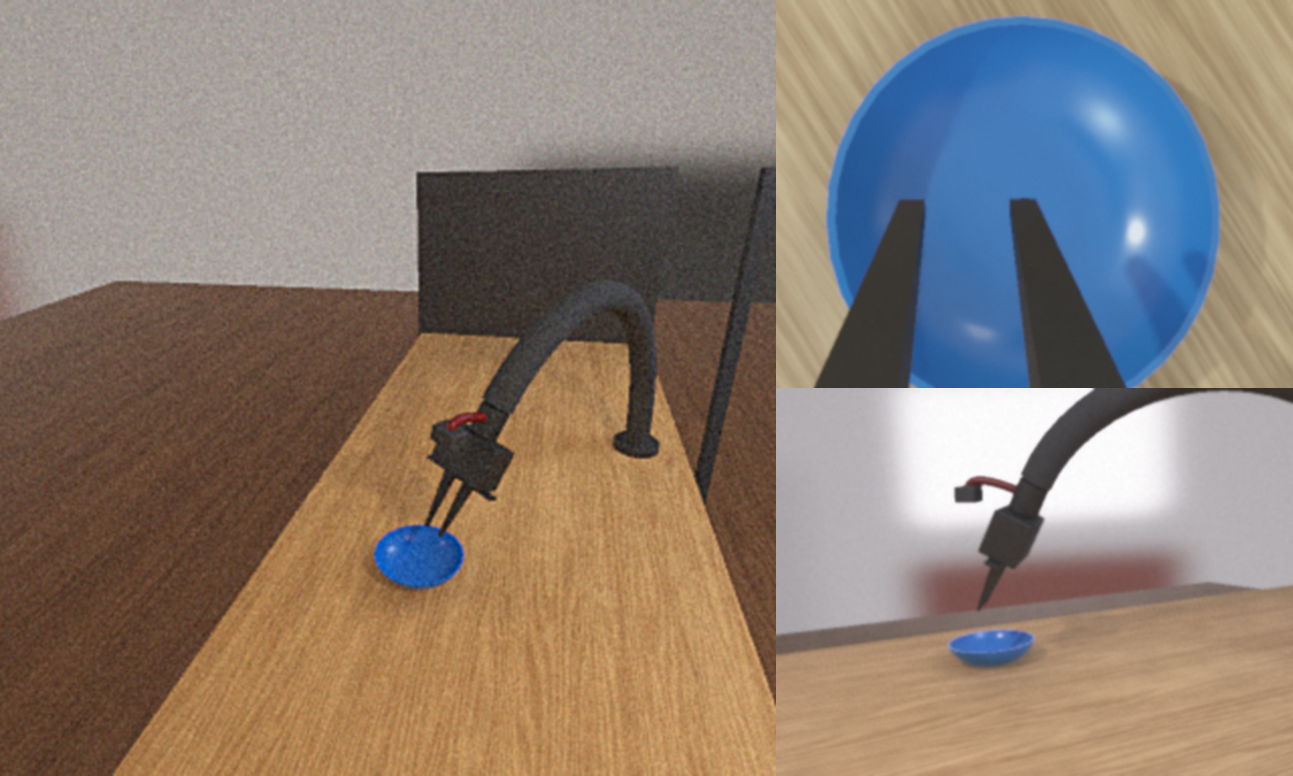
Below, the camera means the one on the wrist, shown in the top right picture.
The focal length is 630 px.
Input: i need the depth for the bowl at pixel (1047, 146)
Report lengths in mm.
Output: It's 254mm away.
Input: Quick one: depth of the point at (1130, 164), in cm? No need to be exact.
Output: Roughly 25cm from the viewpoint.
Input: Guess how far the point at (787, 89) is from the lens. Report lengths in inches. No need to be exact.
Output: It's roughly 9in from the lens.
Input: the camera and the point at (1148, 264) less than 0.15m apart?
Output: No
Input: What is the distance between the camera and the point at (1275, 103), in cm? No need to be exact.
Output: The point at (1275, 103) sits about 29cm away.
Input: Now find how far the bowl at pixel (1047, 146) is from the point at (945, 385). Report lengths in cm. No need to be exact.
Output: The distance is about 10cm.
